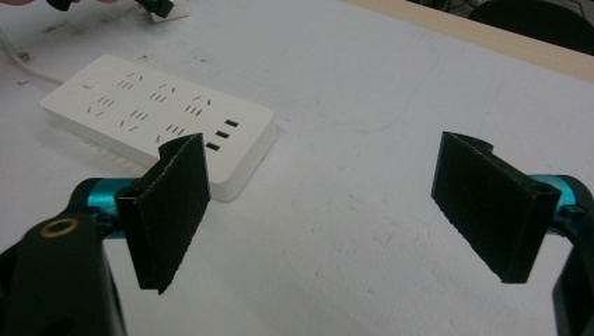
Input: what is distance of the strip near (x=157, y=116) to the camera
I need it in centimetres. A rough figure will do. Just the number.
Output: 27
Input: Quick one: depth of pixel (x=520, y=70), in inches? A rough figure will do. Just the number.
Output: 13
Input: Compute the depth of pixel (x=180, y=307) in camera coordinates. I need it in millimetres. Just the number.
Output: 205
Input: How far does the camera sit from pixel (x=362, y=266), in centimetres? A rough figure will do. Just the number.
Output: 22
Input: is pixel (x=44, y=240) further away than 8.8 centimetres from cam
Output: No.
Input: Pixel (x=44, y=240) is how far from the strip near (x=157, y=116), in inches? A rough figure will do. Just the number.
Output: 9
